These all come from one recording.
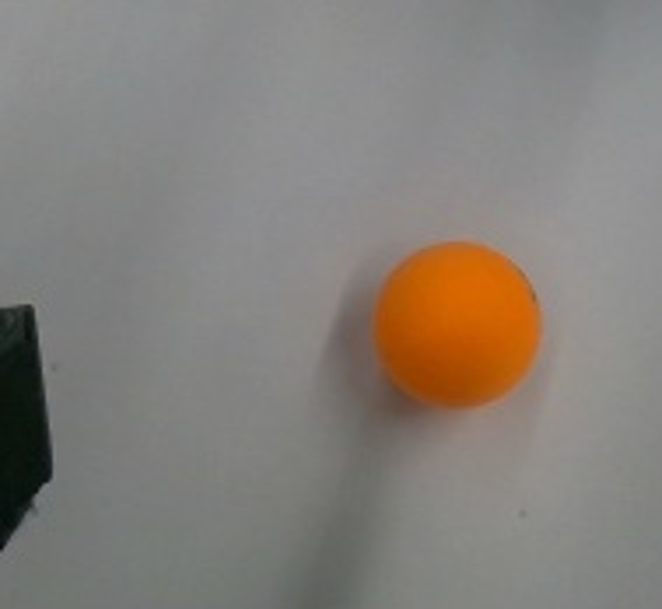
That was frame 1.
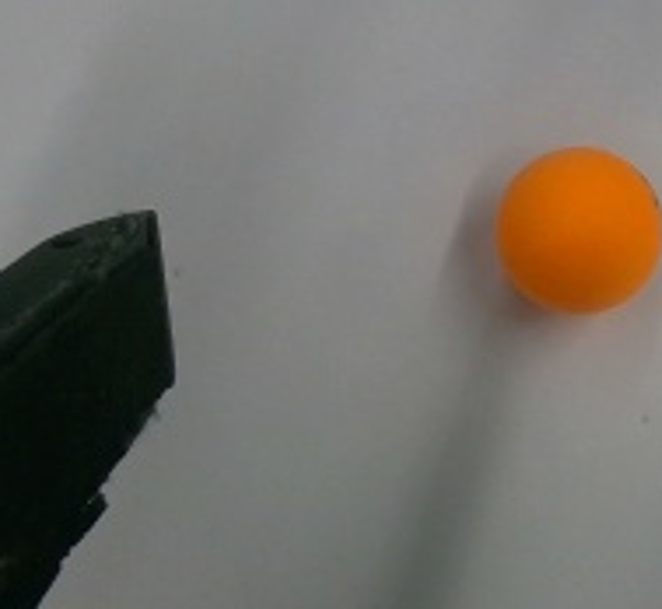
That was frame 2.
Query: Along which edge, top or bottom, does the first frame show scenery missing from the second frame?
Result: top
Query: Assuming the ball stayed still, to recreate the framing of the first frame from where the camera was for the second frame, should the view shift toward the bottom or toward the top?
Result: toward the top
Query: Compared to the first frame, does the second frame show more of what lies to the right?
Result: no
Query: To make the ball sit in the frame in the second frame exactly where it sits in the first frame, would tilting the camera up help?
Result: yes
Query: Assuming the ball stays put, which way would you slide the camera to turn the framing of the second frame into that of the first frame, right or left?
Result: right
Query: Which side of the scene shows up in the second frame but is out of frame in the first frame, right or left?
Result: left
